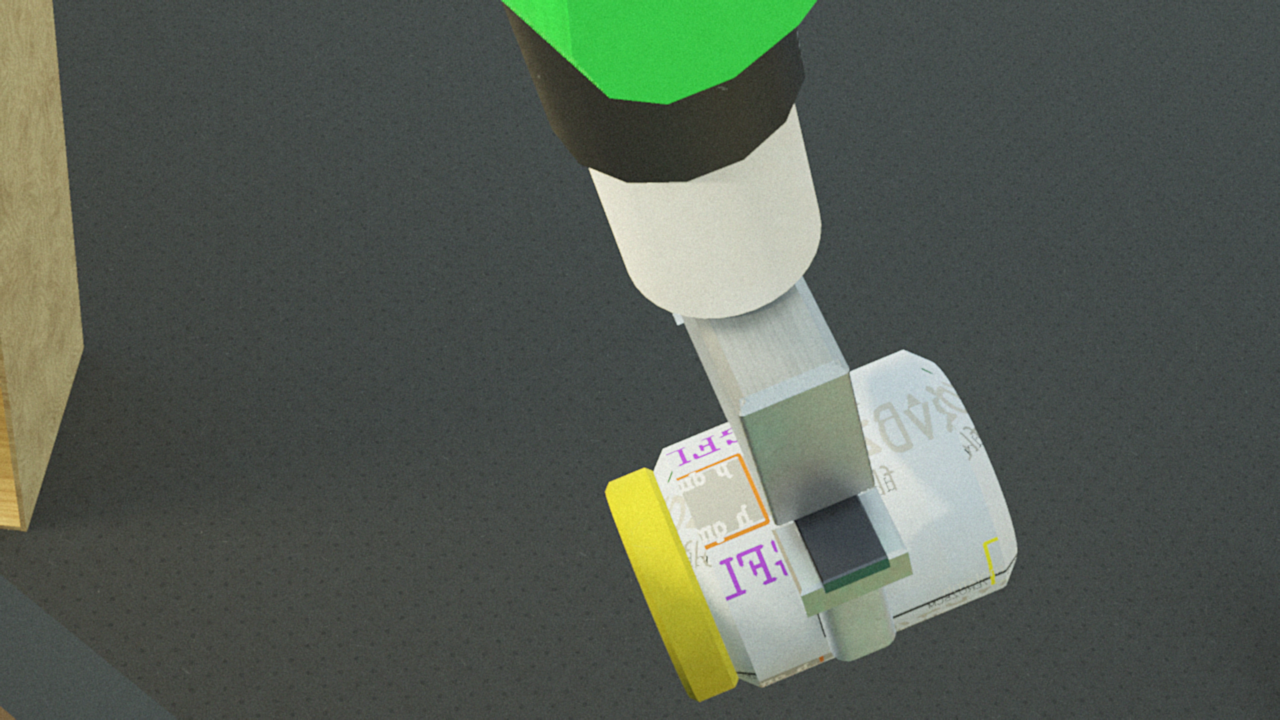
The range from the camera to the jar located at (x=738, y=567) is 0.51 metres.
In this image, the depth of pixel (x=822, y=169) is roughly 2.31 metres.
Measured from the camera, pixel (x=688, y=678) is 0.52 metres away.
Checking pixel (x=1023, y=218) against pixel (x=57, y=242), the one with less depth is pixel (x=57, y=242).
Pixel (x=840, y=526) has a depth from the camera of 0.45 metres.
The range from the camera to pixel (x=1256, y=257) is 2.31 metres.
